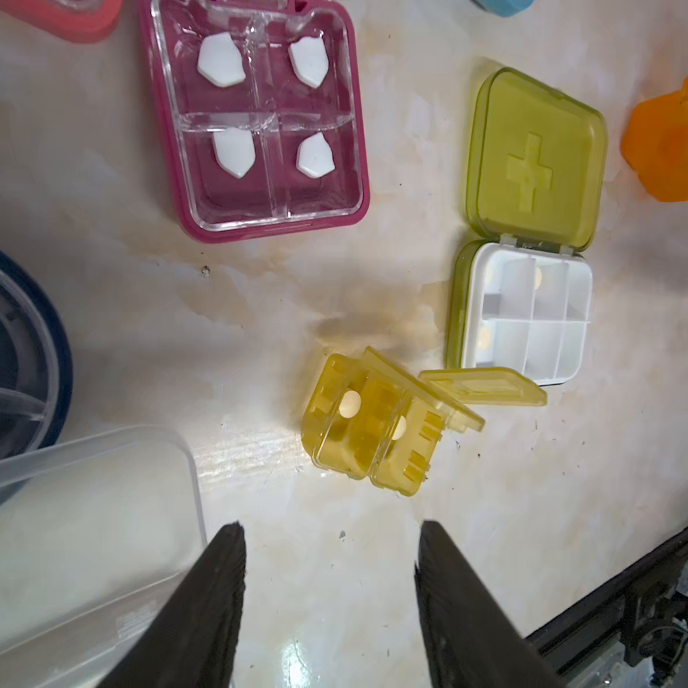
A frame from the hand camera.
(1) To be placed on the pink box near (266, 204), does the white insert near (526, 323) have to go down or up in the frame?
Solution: up
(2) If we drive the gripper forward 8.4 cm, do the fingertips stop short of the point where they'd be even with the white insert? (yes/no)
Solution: yes
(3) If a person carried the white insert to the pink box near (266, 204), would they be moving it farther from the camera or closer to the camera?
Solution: closer
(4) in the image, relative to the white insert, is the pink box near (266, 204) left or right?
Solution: left
